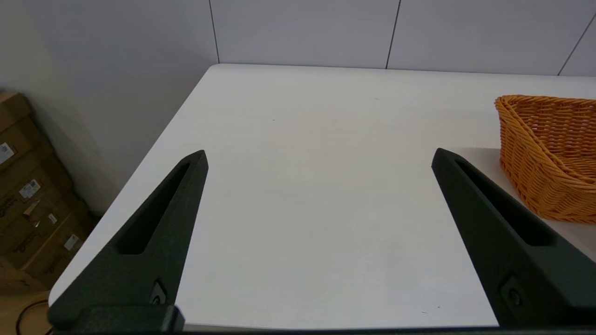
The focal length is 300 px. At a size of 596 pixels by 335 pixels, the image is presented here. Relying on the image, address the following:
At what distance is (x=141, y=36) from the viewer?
605mm

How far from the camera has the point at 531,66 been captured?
2.191ft

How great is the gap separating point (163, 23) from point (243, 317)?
0.58 meters

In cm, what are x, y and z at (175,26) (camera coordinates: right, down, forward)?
(-25.3, -29.0, 59.4)

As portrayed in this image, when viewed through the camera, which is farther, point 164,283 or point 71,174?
point 71,174

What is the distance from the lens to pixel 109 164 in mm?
841

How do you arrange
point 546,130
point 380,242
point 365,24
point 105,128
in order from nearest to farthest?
1. point 380,242
2. point 546,130
3. point 365,24
4. point 105,128

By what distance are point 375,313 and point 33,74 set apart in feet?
2.77

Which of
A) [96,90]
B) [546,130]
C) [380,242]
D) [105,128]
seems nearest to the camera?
[380,242]

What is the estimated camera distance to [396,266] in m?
0.31

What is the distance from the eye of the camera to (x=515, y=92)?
0.62 m

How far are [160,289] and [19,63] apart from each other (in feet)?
2.80

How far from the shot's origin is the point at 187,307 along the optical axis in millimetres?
264

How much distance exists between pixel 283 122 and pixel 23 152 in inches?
27.46

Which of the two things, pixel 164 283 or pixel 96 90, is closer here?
pixel 164 283

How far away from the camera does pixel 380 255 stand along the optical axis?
0.31 metres

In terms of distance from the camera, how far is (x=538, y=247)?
0.240 feet

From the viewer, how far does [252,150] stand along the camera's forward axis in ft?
1.42

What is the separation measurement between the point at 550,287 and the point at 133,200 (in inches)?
15.12

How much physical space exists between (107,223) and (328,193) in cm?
25.2

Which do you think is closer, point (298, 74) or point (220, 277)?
point (220, 277)

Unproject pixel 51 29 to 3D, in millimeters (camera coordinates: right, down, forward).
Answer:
(-502, -284, 596)

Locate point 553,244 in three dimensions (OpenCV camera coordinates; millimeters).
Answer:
(63, 18, 74)
